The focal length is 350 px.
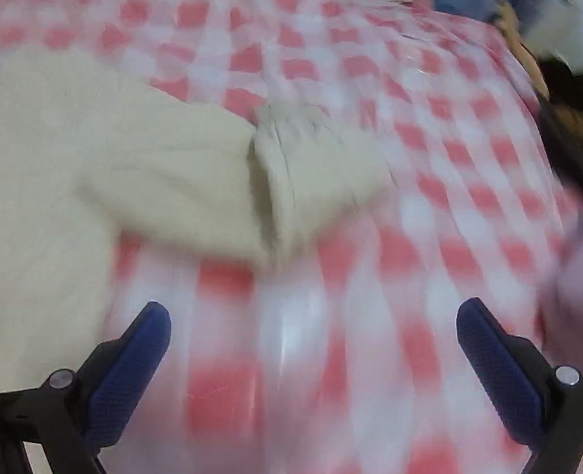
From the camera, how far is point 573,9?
836mm

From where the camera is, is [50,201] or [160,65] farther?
[160,65]

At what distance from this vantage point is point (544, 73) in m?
0.856

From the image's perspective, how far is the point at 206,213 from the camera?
0.295 meters

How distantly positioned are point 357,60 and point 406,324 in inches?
17.66

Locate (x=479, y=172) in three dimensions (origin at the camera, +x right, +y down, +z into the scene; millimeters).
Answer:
(313, -103, 516)

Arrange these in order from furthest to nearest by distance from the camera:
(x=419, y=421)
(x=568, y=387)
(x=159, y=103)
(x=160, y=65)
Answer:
(x=160, y=65) → (x=159, y=103) → (x=419, y=421) → (x=568, y=387)

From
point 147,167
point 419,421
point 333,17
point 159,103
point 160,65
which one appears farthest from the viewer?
point 333,17

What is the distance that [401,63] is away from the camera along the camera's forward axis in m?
0.579

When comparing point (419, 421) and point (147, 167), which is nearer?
point (419, 421)

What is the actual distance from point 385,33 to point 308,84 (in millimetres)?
274

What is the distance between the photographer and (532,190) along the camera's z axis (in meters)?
0.522

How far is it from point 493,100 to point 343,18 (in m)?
0.362

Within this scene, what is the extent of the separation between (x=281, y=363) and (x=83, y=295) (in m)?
0.161

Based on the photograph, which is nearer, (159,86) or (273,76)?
(159,86)

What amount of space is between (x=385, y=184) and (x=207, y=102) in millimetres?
244

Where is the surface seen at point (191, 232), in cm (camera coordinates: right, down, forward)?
(-8.3, -0.3, 28.4)

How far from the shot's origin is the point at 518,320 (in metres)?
0.348

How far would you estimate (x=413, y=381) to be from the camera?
0.913ft

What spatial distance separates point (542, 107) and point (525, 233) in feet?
1.282

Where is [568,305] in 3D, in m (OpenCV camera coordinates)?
(0.353, 0.098, 0.341)

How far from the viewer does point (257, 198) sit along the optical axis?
32.2 centimetres

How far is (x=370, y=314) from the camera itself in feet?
1.002
